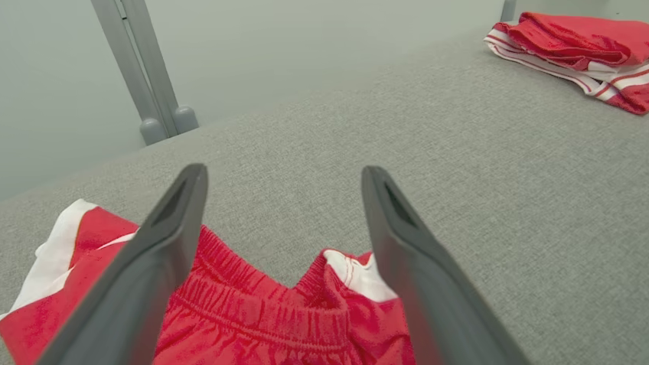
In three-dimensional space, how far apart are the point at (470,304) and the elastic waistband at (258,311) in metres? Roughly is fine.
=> 0.12 m
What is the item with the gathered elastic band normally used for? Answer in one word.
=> Wearing
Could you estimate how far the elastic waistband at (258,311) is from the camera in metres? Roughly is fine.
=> 0.17 m
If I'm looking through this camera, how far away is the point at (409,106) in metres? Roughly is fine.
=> 0.40 m
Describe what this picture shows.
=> A gripper with two grey fingers is held over a crumpled red and white garment on a grey textured surface, with a folded red and white cloth item farther back and a pale wall behind.
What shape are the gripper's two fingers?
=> They are long and narrow with rounded tips.
